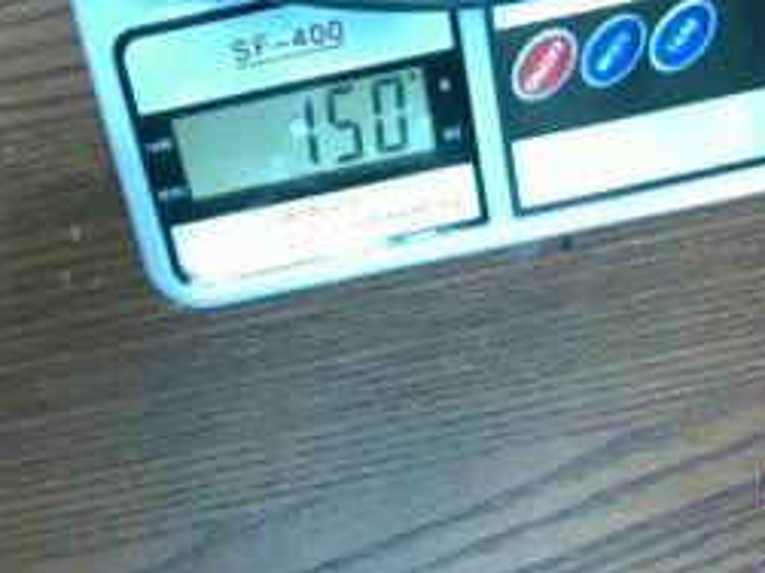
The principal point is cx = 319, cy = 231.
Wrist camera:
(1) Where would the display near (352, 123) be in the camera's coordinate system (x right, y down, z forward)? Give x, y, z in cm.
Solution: 0.7, -2.2, 20.5
